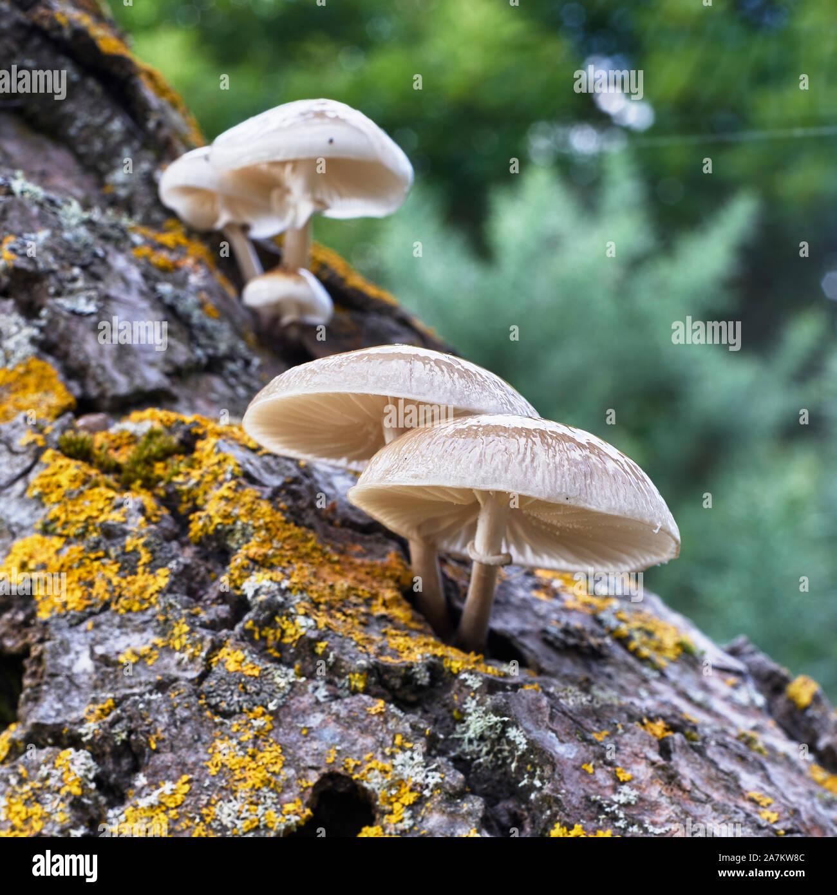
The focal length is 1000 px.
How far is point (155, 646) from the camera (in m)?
0.179
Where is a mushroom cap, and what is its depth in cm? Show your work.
Pixel: (545, 485)
Edges: (365, 469), (674, 523)
Span in the image = √((674 - 365)² + (523 - 469)²) = 314 px
True span ≈ 5.2 cm
Distance = focal length · true span / span in the image = 1000 · 5.2 / 314 = 16.6 cm
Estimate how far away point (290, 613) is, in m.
0.183
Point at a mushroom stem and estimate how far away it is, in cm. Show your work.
Pixel: (425, 570)
Edges: (391, 427), (443, 638)
Span in the image = √((443 - 391)² + (638 - 427)²) = 217 px
True span ≈ 4.4 cm
Distance = focal length · true span / span in the image = 1000 · 4.4 / 217 = 20.3 cm
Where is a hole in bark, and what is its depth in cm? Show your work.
Pixel: (337, 809)
Edges: (288, 838), (364, 792)
Span in the image = √((364 - 288)² + (838 - 792)²) = 89 px
True span ≈ 1.5 cm
Distance = focal length · true span / span in the image = 1000 · 1.5 / 89 = 16.9 cm
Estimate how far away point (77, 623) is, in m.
0.182
